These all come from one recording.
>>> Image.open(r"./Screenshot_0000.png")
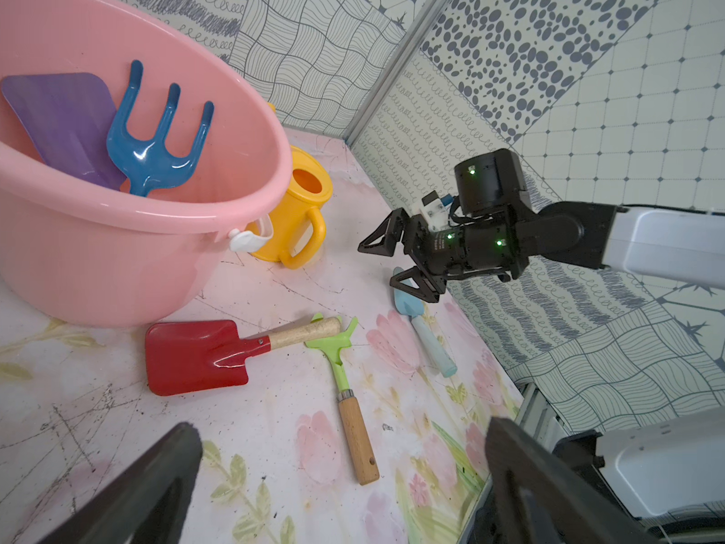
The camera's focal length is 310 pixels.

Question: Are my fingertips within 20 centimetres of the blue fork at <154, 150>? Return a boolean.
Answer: false

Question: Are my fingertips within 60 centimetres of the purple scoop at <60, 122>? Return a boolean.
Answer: true

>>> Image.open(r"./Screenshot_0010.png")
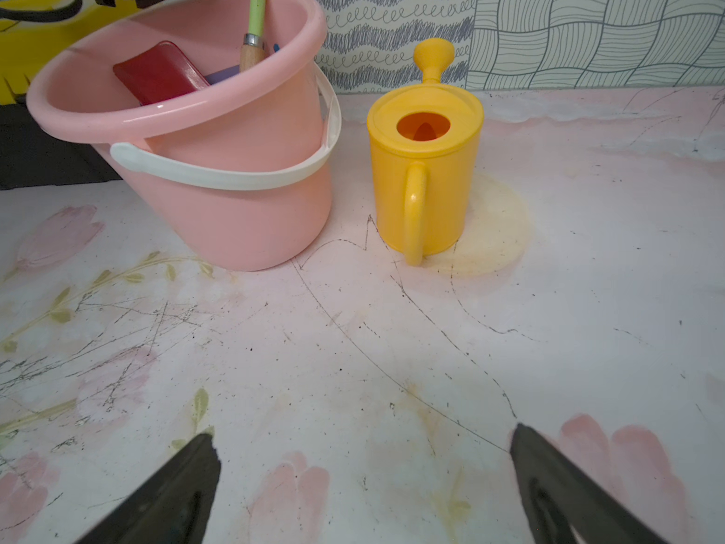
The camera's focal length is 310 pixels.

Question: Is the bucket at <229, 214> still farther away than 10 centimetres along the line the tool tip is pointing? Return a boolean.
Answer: true

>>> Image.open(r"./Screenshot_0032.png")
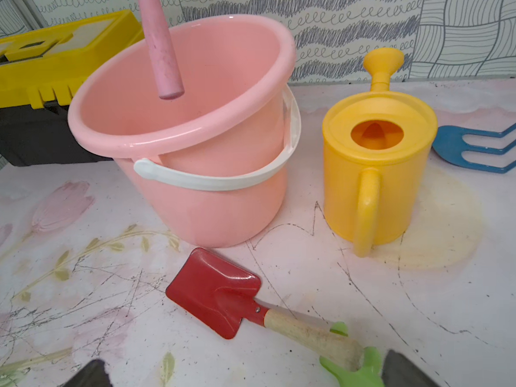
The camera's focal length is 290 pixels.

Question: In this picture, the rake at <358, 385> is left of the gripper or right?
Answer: right

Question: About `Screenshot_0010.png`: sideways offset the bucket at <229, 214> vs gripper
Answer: left by 11.0 centimetres

